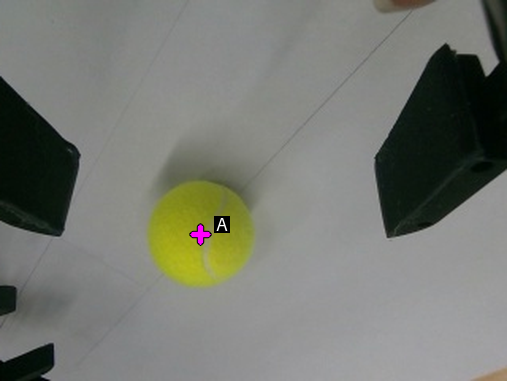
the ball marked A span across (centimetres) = 6
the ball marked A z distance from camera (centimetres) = 19
